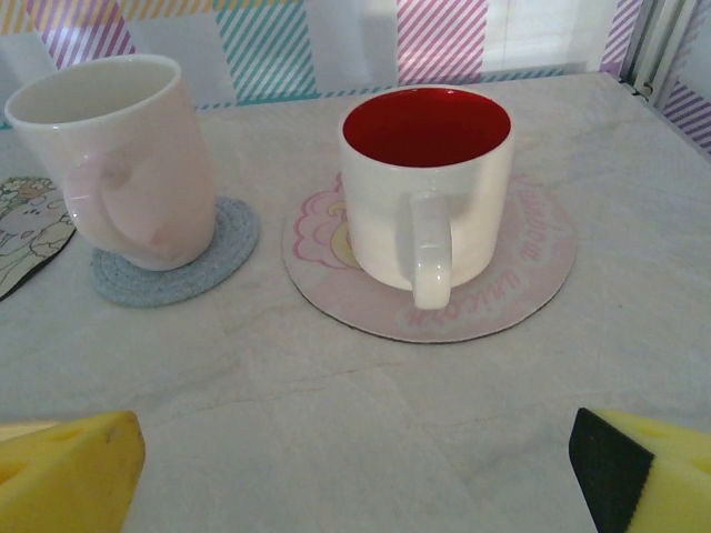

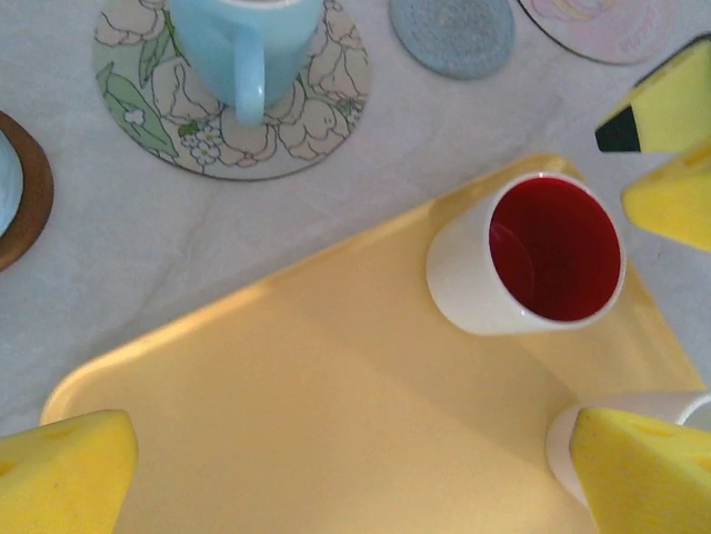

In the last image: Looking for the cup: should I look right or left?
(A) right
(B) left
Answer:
A
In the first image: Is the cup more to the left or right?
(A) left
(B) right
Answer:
A
